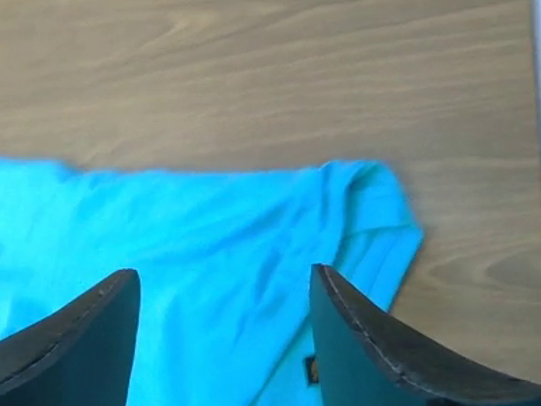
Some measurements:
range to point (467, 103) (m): 0.295
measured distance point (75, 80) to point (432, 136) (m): 0.230
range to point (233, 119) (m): 0.326
